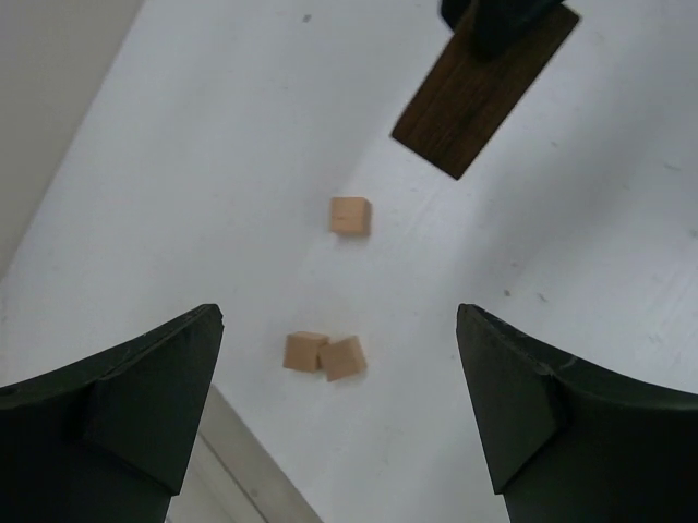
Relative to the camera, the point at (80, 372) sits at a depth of 88 mm.
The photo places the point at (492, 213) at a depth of 362 mm.
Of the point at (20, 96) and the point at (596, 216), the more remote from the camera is the point at (20, 96).
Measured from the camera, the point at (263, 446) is 406 mm away.
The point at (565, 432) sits 74 mm from the camera.
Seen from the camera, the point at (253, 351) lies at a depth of 413 mm.
